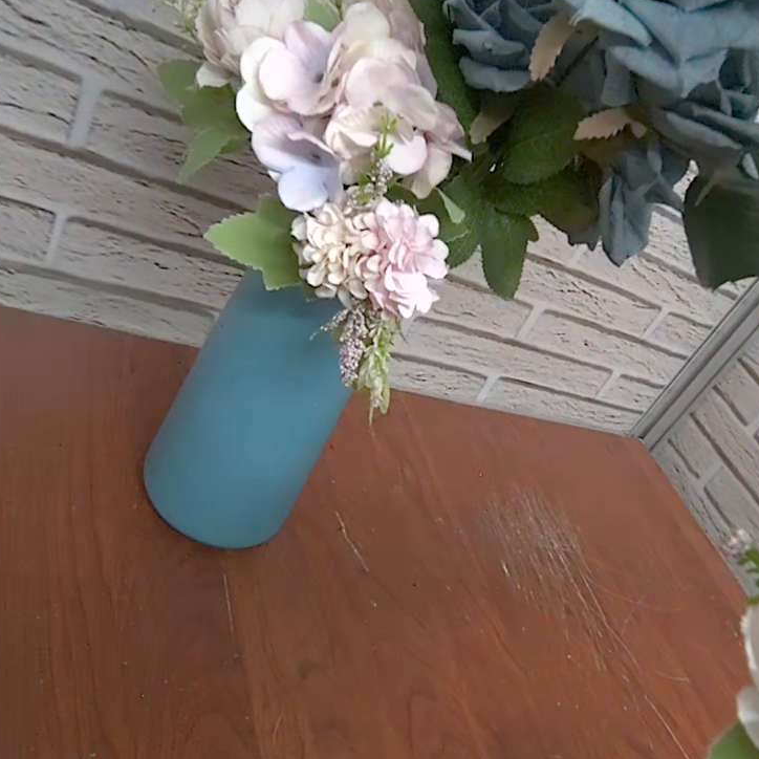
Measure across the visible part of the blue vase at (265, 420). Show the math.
Real size ≈ 8.8 cm
Edge pixels: (185, 378), (322, 450)
Apparent size = √((322 - 185)² + (450 - 378)²) = 155 px
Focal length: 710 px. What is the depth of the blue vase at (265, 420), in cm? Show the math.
Depth = focal length · real size / apparent size = 710 · 8.8 / 155 = 40.3 cm
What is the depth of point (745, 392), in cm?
87.7
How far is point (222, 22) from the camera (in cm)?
27.9
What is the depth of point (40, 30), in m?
0.436
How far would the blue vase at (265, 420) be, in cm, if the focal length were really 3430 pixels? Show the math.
Depth = focal length · real size / apparent size = 3430 · 8.8 / 155 = 194.7 cm
